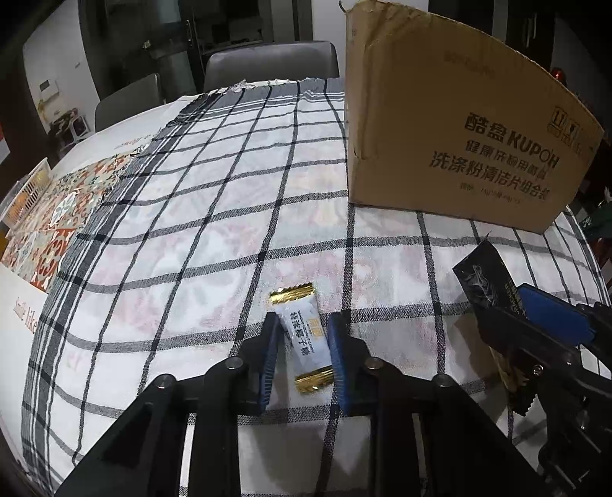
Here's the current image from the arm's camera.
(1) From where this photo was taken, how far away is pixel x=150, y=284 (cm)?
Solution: 15 cm
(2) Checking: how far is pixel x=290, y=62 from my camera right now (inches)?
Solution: 17 in
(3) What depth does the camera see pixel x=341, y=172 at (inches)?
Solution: 8 in
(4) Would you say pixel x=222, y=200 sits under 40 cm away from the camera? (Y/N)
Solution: Y
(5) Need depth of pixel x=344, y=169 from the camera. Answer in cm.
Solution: 21 cm
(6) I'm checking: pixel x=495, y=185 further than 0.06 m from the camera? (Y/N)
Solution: Y
